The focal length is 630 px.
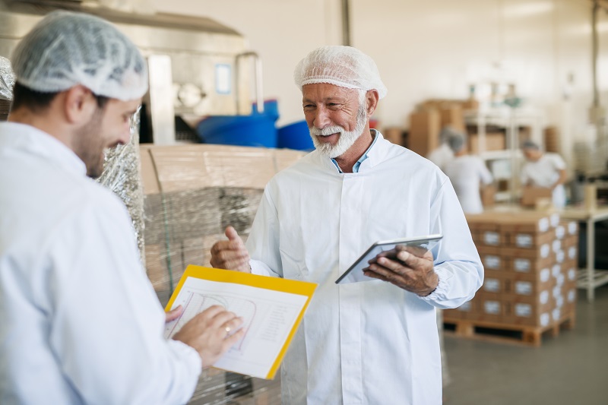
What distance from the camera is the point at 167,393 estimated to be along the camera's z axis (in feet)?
3.48

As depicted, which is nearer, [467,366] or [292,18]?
[467,366]

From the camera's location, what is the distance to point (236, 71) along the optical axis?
483 cm

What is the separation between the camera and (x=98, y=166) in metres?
1.18

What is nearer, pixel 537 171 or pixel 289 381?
pixel 289 381

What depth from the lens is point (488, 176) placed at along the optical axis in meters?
7.24

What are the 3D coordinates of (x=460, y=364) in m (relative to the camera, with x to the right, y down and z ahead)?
(1.23, 1.27, 4.92)

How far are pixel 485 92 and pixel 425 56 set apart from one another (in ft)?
4.81

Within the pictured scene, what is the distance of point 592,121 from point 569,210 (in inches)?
296

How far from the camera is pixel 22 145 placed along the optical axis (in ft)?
3.44

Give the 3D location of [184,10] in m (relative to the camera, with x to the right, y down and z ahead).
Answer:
(-1.12, -1.80, 5.88)

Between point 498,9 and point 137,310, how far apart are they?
36.3 ft

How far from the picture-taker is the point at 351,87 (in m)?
1.91

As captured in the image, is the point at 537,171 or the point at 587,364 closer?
the point at 587,364

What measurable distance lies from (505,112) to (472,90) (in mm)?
645

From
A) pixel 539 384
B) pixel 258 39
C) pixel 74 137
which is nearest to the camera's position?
pixel 74 137

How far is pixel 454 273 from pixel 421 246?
214 millimetres

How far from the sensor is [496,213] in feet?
19.4

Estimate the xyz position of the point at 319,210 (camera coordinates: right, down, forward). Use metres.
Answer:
(0.05, 0.02, 1.93)

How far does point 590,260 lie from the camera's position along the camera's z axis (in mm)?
6746

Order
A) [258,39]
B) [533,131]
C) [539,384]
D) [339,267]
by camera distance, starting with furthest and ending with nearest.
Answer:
1. [533,131]
2. [258,39]
3. [539,384]
4. [339,267]

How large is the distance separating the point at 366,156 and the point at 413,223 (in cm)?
25

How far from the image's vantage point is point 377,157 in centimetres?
195
